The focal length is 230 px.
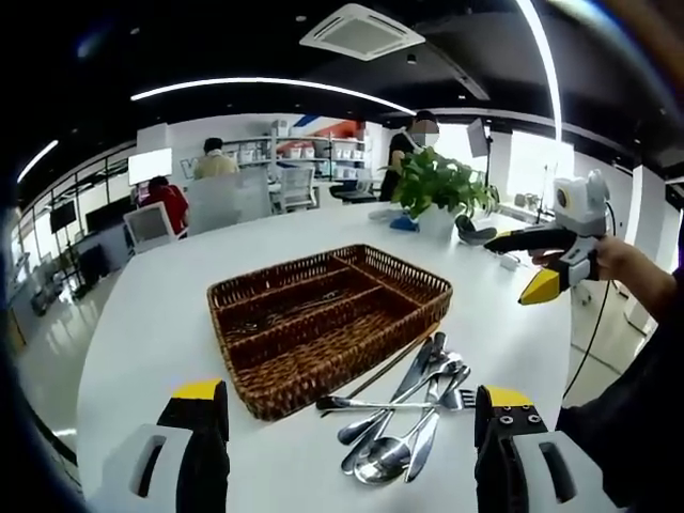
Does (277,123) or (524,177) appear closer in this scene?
(524,177)

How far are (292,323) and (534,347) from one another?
0.389 meters

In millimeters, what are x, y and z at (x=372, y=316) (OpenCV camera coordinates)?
(29, 65, 351)

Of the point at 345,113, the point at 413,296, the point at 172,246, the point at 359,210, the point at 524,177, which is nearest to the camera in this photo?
the point at 413,296

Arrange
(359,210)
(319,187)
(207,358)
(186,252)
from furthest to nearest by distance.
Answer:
1. (319,187)
2. (359,210)
3. (186,252)
4. (207,358)

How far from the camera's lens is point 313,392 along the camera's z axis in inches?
8.40

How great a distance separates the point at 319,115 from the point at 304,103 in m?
0.480

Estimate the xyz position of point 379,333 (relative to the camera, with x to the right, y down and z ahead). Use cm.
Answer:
(3.0, 6.7, 25.3)

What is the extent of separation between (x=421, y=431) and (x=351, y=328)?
18.0cm

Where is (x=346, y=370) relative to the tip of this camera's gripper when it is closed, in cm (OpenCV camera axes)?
(-0.6, 5.4, 11.1)

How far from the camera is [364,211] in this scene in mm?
1130

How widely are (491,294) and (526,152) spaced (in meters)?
4.618

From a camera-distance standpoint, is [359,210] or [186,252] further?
[359,210]

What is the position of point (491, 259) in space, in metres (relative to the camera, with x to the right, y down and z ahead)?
(0.433, -0.053, 0.620)

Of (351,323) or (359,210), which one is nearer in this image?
(351,323)

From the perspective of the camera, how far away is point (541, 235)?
0.734 ft

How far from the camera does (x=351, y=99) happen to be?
3630 mm

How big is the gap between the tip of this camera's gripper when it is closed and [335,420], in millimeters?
128

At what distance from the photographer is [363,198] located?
2.046m

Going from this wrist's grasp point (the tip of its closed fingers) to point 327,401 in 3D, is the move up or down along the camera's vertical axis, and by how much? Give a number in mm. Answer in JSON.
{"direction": "down", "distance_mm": 85}

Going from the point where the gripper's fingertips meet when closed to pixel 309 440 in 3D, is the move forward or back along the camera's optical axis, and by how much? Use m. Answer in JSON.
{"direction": "forward", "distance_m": 0.053}

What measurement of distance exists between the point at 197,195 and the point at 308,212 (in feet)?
1.973

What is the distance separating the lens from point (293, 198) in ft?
8.399

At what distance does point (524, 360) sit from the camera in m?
0.258

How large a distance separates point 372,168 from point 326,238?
195.06 inches

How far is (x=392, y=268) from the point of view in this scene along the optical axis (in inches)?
18.17

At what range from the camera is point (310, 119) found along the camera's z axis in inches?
153.56
